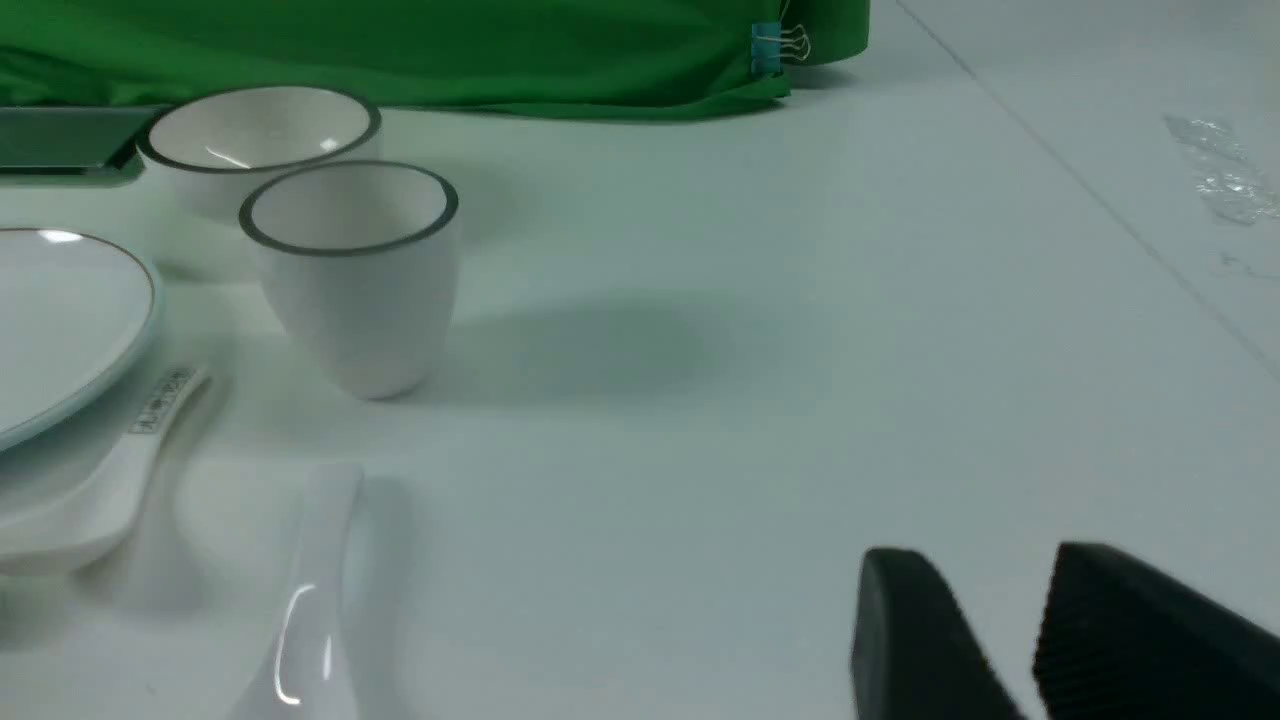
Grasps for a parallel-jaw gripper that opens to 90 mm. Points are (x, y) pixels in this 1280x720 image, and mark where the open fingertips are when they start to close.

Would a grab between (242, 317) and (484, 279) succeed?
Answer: Yes

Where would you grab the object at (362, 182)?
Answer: [[240, 287], [478, 256]]

